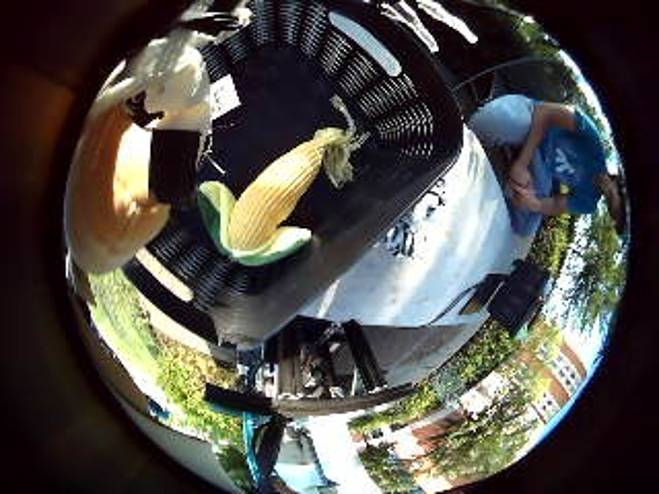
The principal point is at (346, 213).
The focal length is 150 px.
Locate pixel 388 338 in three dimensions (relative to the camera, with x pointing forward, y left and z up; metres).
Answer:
(1.358, -0.461, -1.166)

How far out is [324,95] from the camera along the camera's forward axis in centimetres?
18.4

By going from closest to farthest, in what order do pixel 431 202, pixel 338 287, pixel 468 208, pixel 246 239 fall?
pixel 246 239 < pixel 431 202 < pixel 338 287 < pixel 468 208

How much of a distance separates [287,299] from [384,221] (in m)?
0.119

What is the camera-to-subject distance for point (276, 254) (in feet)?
0.607

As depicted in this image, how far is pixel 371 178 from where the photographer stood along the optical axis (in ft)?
0.612

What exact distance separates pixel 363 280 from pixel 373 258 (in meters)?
0.058

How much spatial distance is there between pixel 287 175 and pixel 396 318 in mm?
478

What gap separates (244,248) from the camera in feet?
0.554

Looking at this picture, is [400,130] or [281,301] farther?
[400,130]

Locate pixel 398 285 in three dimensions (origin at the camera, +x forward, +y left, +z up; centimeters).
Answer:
(35.6, -13.5, -14.4)

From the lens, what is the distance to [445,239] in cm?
35.2

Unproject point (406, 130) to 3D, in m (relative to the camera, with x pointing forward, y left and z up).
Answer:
(0.164, -0.078, 0.120)

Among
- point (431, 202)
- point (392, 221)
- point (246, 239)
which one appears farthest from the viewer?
point (431, 202)

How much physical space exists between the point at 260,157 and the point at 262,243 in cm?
12.3

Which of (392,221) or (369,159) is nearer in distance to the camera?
(392,221)

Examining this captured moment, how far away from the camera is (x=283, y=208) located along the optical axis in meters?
0.173

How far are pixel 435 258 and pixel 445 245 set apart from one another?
1.71 inches

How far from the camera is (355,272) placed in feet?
1.004

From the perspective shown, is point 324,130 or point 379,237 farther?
point 324,130

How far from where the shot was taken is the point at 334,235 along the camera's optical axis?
0.158 metres

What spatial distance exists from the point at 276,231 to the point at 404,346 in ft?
7.217

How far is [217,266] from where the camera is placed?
0.204 metres
